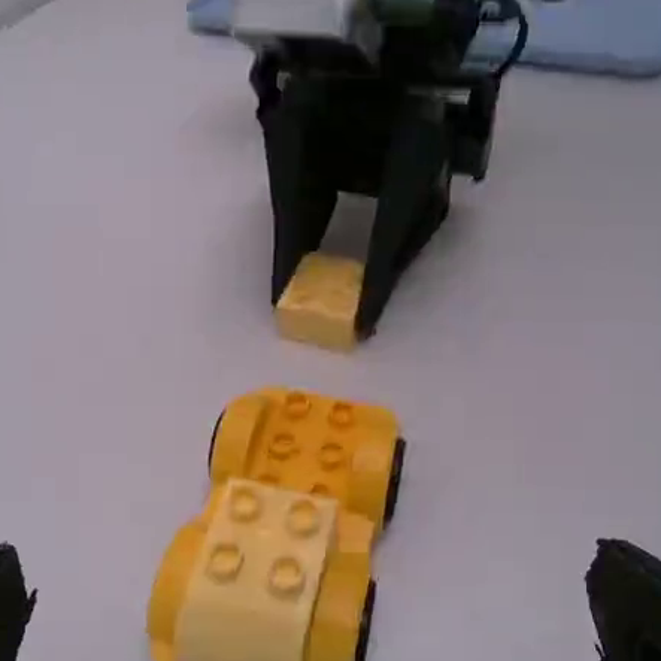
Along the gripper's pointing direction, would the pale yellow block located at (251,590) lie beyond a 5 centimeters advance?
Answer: no
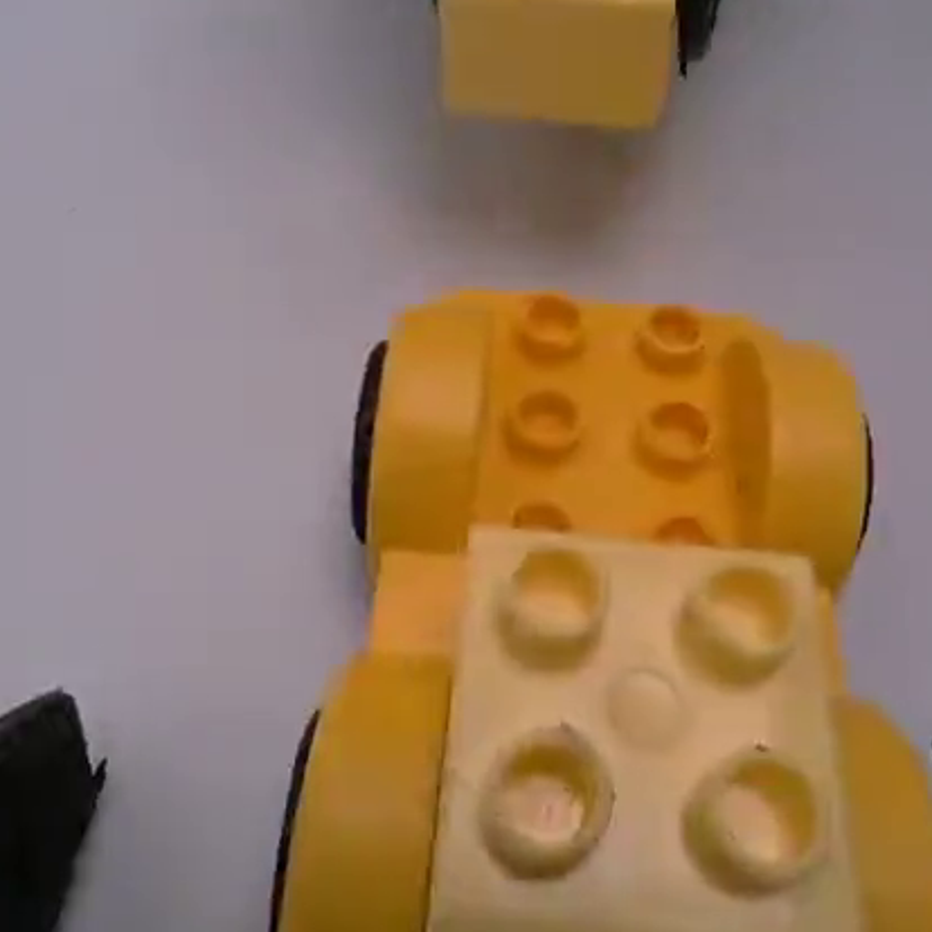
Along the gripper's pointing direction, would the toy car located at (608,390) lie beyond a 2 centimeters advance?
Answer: yes
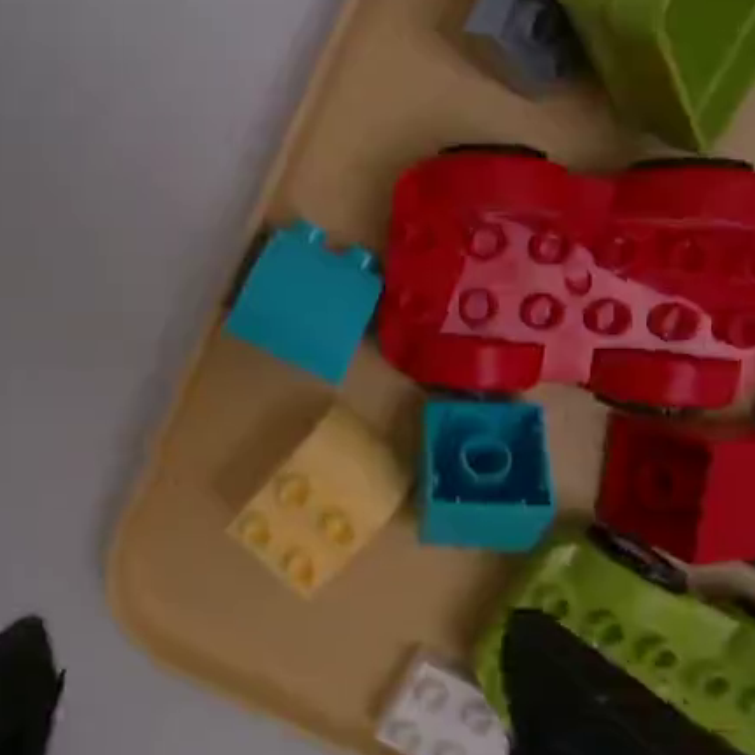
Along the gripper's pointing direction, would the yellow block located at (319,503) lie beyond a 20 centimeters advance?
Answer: no
